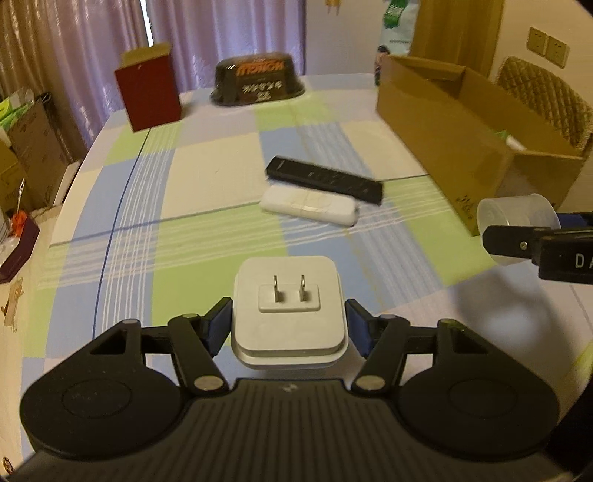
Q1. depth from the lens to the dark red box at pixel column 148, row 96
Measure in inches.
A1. 16.8 in

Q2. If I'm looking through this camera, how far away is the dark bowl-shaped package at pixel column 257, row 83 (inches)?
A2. 19.6 in

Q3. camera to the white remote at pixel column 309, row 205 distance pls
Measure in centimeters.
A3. 30.9 cm

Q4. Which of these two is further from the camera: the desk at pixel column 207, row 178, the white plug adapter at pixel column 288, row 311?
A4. The desk

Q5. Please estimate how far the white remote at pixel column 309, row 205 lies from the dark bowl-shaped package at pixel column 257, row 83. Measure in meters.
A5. 0.346 m

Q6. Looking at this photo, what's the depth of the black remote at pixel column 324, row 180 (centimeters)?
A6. 33.9 cm

